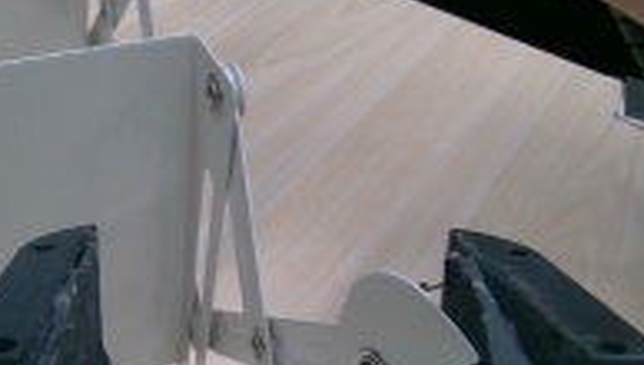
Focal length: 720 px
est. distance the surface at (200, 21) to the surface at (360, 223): 19.6 centimeters
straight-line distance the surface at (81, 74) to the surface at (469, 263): 11.1 centimeters
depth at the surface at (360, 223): 35.8 centimeters
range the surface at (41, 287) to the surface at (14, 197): 10.3 centimeters
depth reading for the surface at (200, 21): 47.4 centimeters
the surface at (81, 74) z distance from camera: 17.1 centimeters
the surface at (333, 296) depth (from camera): 32.1 centimeters
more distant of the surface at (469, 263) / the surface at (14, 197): the surface at (14, 197)
